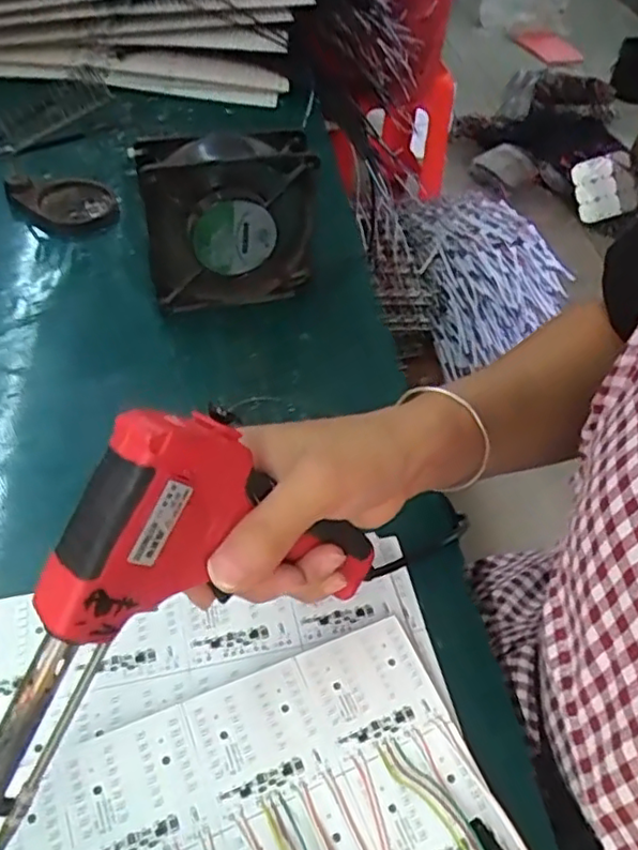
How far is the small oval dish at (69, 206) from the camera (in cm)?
58.8
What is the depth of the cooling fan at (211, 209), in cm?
49.7
